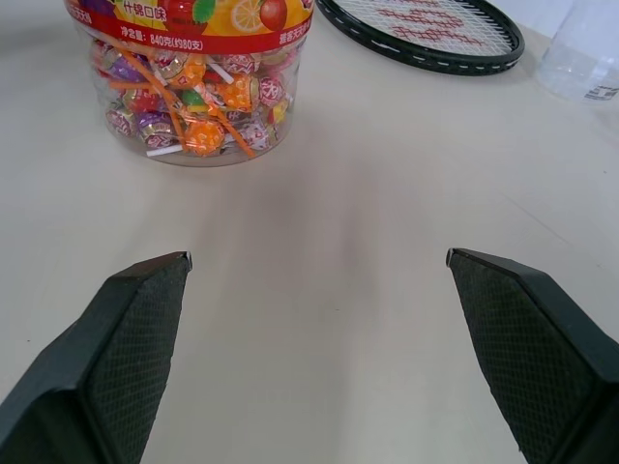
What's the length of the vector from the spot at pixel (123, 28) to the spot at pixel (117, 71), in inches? Approximately 1.3 inches.
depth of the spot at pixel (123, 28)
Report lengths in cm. Approximately 18.3 centimetres.
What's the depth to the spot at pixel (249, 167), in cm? Approximately 26.3 centimetres.
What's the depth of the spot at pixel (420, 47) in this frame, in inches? Approximately 14.5 inches.
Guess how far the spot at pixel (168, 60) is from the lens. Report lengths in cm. Approximately 20.1 centimetres.
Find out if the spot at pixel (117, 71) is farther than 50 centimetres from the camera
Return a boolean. False
